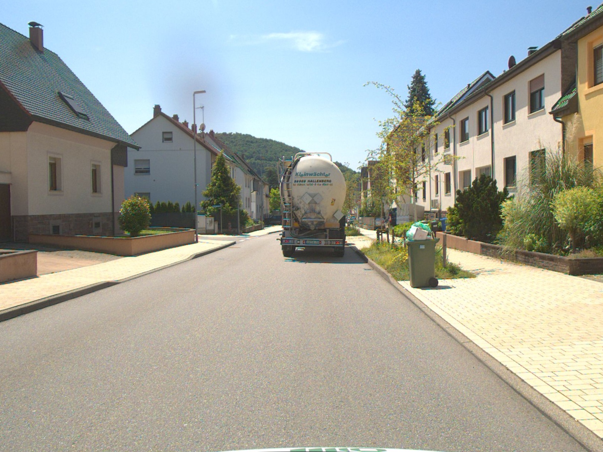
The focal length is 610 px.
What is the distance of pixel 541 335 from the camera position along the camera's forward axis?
7.75 meters

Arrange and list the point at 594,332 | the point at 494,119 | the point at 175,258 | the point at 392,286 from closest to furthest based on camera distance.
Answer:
the point at 594,332, the point at 392,286, the point at 175,258, the point at 494,119

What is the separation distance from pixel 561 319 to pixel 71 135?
22.3 meters

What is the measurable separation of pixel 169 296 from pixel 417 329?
5491 millimetres

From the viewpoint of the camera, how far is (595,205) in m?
14.8

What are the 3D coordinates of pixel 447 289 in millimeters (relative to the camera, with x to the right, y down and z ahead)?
(3061, 1275, 12785)

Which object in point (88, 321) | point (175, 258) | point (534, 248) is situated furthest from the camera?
point (175, 258)

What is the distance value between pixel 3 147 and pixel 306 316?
17400 mm

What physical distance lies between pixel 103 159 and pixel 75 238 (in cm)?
828

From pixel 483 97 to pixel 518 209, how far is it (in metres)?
14.7

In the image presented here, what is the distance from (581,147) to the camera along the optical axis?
2027cm

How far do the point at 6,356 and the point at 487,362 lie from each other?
17.6 ft

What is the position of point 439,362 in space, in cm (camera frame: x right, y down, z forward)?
(153, 144, 677)

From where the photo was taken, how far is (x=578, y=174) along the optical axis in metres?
17.4

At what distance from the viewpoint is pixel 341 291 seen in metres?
12.9

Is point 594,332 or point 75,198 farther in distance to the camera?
point 75,198

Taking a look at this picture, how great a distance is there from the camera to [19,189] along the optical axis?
22.5m

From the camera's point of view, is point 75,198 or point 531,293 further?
point 75,198

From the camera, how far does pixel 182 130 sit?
56.6m

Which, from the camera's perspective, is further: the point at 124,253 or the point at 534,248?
the point at 124,253

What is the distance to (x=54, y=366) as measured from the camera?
6418mm

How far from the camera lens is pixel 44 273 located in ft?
51.6

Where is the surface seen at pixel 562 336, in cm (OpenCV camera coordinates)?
(326, 131, 759)
